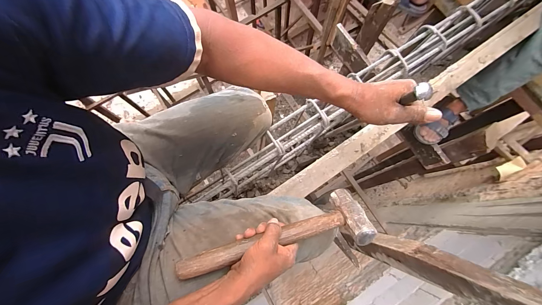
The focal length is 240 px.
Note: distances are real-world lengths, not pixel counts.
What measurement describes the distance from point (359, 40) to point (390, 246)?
0.87 m

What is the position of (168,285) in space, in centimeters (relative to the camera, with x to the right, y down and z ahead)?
(-16.1, 20.9, 38.5)

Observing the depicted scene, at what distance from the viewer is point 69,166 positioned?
0.715ft

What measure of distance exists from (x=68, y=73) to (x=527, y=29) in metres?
0.96

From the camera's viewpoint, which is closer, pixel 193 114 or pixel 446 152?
pixel 193 114

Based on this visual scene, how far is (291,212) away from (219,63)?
29.2 cm

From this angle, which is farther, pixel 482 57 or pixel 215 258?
pixel 482 57

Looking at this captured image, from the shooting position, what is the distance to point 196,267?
37.1cm

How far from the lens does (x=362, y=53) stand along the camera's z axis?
1.09 meters

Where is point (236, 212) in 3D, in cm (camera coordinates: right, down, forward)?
(-6.6, 11.2, 45.9)

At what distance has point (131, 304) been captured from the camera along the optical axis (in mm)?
375

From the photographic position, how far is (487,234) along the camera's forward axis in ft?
5.03

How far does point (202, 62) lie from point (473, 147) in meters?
0.94

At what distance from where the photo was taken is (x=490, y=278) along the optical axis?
0.34 meters

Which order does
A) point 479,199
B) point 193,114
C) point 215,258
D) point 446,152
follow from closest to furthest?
point 215,258
point 193,114
point 446,152
point 479,199

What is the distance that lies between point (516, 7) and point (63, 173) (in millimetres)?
1277

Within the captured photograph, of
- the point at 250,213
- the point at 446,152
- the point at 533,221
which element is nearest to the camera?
the point at 250,213

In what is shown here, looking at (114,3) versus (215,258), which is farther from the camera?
(215,258)

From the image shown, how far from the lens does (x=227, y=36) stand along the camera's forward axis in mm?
315

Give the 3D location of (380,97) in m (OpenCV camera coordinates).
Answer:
(0.152, -0.076, 0.338)

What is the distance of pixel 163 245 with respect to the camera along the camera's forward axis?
40.3 cm

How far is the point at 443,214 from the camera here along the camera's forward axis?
215.9 cm

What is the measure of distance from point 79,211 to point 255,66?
0.26 m
